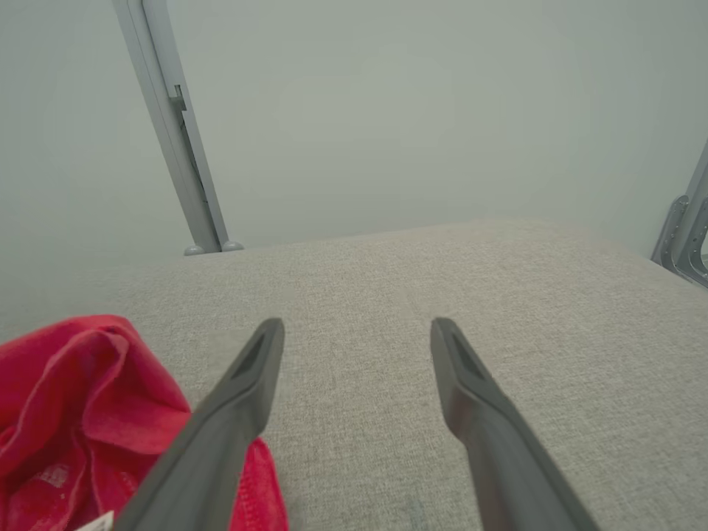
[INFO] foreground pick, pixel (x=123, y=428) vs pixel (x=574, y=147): Pixel (x=123, y=428)
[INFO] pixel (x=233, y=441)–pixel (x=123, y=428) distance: 3.2in
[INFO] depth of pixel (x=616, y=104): 26.2in
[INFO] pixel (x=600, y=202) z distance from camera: 29.9in
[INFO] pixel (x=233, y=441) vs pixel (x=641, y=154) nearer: Pixel (x=233, y=441)
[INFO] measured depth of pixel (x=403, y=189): 27.3in
